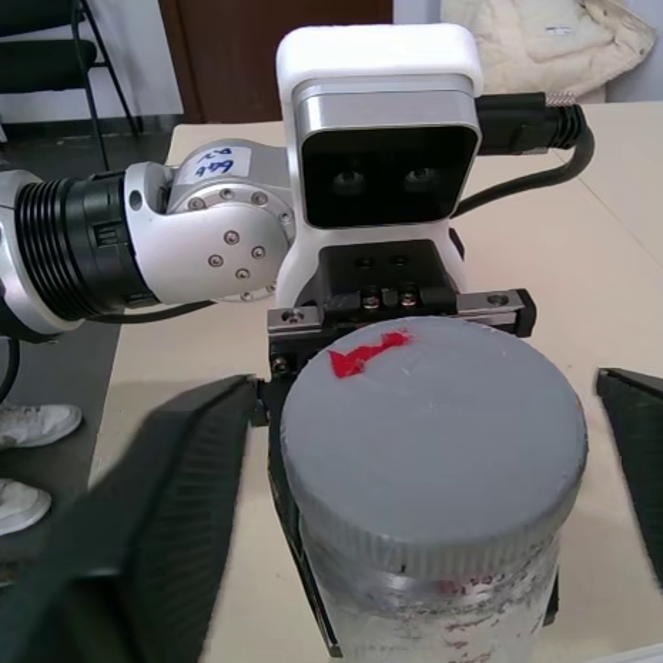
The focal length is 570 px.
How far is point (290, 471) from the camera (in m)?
0.084
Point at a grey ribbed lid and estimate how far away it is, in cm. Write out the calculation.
Pixel: (437, 462)
Opposite edges: (284, 447), (585, 447)
Apparent size = 585 − 284 = 301 px
True size ≈ 4.5 cm
Depth = focal length × true size / apparent size = 570 × 4.5 / 301 = 8.5 cm
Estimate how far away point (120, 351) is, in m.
0.363
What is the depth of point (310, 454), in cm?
8.3
